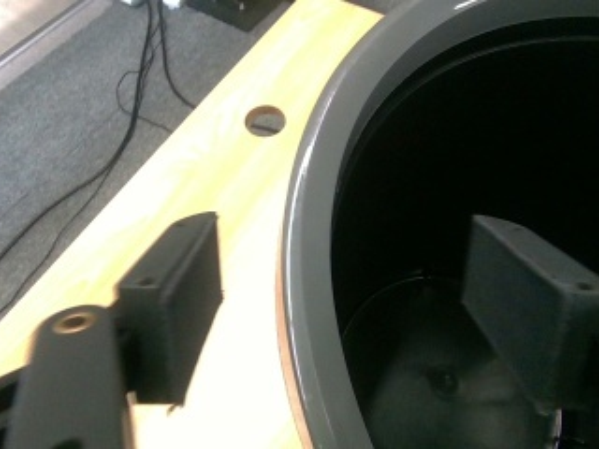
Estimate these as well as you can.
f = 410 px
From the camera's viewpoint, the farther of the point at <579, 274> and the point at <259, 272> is the point at <259, 272>.
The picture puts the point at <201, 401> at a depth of 34.5 cm.
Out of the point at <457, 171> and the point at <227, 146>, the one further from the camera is the point at <227, 146>.
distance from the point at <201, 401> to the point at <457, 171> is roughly 27.6 cm
